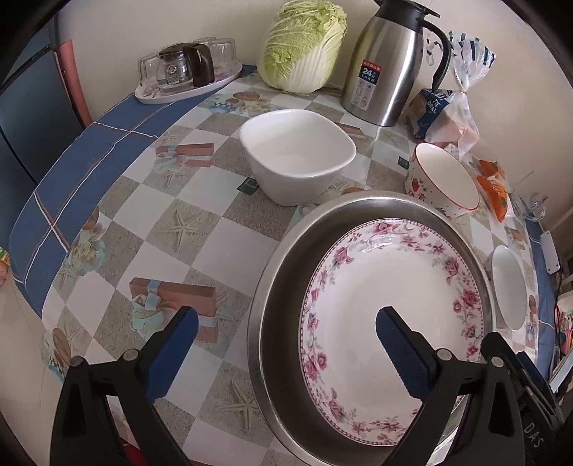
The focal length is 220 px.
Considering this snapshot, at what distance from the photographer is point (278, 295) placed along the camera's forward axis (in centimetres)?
13.1

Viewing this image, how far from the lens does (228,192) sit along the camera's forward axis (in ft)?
0.770

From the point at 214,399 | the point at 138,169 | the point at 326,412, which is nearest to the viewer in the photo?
the point at 326,412

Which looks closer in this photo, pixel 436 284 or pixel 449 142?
pixel 436 284

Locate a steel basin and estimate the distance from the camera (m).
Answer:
(271, 287), 0.130 m

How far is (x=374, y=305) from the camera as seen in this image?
164mm

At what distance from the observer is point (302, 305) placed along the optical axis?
12.7cm

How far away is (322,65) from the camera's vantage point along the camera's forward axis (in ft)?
0.926

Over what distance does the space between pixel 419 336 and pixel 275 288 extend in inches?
3.35

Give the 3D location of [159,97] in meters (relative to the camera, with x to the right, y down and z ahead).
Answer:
(-0.261, -0.307, 0.319)

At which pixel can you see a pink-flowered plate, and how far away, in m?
(389, 296), 0.169 m

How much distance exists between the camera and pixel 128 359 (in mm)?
58

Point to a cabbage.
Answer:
(304,46)

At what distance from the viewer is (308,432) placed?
9.7cm

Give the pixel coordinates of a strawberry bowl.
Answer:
(444, 179)

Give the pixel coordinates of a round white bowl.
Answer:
(509, 287)

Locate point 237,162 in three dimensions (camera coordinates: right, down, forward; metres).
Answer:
(-0.061, -0.105, 0.257)

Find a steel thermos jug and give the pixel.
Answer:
(389, 60)

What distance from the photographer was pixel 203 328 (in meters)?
0.170

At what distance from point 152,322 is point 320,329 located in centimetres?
14.8

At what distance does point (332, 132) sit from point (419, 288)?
0.186 m

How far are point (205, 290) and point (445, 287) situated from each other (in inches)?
8.85
